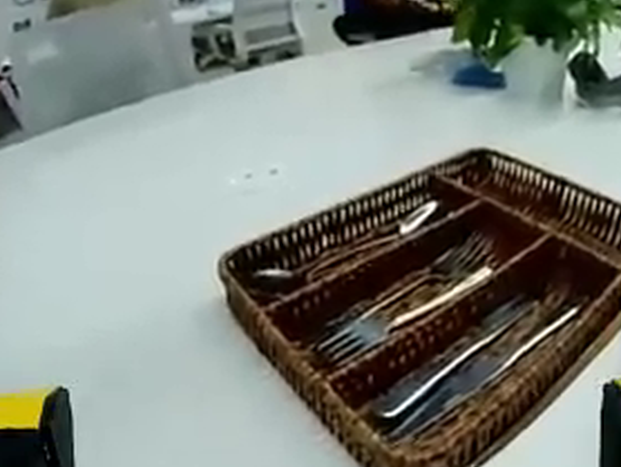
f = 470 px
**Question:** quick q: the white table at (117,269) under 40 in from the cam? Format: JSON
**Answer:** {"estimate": true}

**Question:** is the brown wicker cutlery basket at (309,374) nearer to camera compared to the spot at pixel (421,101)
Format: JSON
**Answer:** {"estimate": true}

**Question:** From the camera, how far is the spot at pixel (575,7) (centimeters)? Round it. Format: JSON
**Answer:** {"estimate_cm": 63}

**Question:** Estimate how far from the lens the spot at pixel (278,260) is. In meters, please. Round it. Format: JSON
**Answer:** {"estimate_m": 0.44}

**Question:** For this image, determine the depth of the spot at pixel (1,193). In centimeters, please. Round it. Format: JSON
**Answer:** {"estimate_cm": 68}

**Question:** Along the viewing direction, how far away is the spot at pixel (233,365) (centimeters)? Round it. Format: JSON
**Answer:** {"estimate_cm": 36}

